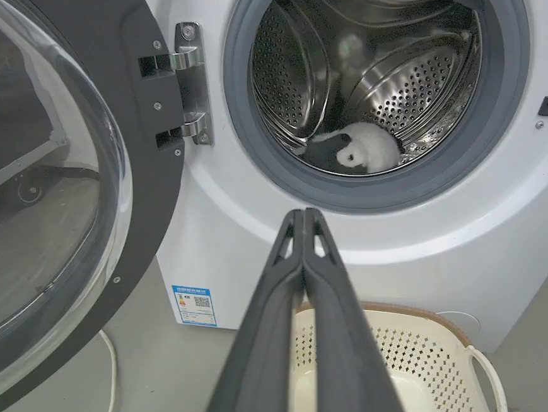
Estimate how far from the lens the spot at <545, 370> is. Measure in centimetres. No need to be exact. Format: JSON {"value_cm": 53}
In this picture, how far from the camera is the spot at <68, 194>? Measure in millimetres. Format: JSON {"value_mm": 303}
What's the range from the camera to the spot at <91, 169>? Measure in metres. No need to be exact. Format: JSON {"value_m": 0.29}
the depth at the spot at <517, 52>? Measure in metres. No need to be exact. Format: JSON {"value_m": 0.30}
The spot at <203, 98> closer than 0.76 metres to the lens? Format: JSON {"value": true}
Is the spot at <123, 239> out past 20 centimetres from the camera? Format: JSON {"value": true}
